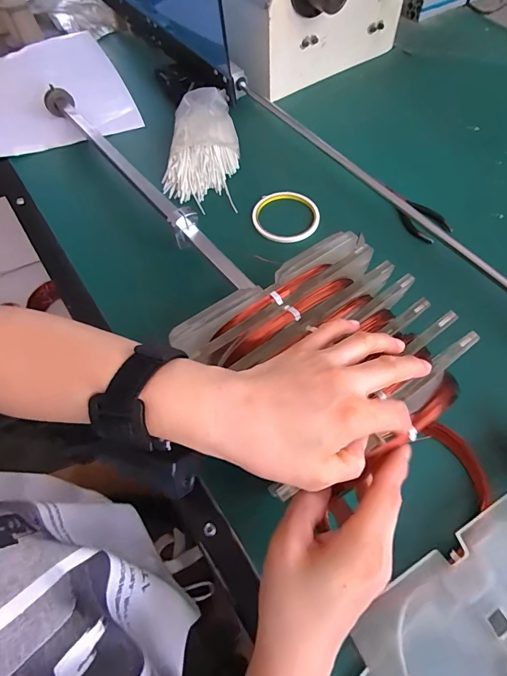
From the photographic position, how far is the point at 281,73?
60.2cm

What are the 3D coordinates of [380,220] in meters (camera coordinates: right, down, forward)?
(0.174, -0.162, 0.495)

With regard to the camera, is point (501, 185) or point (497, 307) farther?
point (501, 185)

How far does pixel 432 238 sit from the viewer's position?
18.40 inches

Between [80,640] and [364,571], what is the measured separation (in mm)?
152

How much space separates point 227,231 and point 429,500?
0.382 metres

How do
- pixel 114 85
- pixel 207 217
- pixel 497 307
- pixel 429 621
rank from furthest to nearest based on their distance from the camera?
1. pixel 114 85
2. pixel 207 217
3. pixel 497 307
4. pixel 429 621

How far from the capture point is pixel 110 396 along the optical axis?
23.8cm

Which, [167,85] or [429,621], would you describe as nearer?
[429,621]

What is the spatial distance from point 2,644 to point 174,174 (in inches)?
19.88

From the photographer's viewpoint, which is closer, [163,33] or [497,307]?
[497,307]

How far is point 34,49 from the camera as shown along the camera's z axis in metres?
0.751

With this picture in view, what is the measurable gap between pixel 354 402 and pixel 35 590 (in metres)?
0.185

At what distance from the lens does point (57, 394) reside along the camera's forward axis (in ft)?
0.850

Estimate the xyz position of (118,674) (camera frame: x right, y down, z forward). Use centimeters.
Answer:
(-6.8, 17.2, 22.7)

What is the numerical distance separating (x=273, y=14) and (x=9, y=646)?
712mm

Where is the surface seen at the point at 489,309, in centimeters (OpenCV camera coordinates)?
(28.4, -3.7, 44.4)

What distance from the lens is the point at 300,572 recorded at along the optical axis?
0.752ft

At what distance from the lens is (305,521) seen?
244mm

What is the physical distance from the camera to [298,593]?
0.226m

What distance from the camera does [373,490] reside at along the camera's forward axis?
0.786 ft

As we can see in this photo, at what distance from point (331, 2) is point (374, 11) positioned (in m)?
0.164

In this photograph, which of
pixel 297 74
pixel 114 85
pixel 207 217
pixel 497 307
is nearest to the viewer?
pixel 497 307
